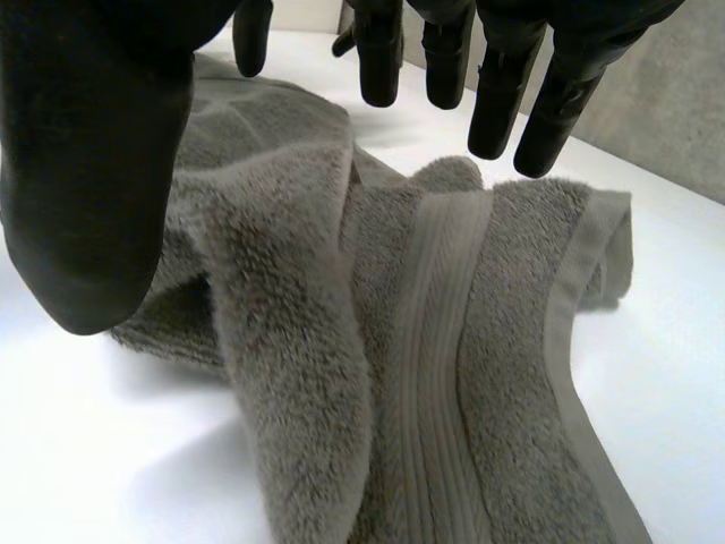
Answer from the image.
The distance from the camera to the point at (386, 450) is 175 mm.
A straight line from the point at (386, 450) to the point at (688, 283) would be 323 mm long.
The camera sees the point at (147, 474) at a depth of 156 mm.
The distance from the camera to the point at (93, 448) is 159 mm.
